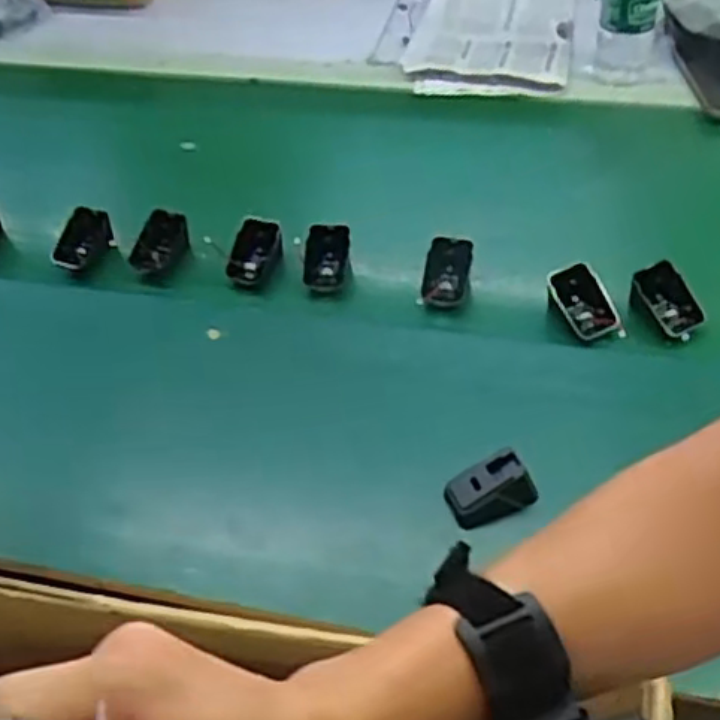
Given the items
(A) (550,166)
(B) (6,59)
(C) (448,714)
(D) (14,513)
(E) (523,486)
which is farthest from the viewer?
(B) (6,59)

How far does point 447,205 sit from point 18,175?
0.57 metres

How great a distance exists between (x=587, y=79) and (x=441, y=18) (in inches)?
9.62

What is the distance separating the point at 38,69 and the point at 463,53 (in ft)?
1.81

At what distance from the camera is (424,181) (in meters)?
1.03

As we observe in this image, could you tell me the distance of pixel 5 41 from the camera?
1.26 meters

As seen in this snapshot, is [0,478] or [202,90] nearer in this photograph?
[0,478]

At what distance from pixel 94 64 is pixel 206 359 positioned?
52.9 centimetres

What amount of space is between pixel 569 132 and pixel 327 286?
1.237 feet

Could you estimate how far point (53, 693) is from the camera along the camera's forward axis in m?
0.28

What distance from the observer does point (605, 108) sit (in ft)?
3.54

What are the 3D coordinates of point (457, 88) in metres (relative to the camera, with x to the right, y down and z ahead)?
(0.121, -0.336, 1.121)

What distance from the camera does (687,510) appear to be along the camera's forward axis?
36.8cm

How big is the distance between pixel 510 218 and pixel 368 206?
6.52 inches

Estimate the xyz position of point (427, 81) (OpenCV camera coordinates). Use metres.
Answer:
(0.084, -0.346, 1.122)

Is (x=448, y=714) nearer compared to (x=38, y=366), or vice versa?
(x=448, y=714)

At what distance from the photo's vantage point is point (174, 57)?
45.95 inches

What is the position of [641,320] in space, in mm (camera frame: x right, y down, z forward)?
(261, -37, 837)

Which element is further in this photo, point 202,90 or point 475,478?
point 202,90

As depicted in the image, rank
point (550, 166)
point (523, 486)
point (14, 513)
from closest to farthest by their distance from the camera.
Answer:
point (523, 486) → point (14, 513) → point (550, 166)

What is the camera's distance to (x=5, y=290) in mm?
939

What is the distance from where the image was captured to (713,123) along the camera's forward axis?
1.07m

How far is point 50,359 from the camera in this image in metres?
0.92
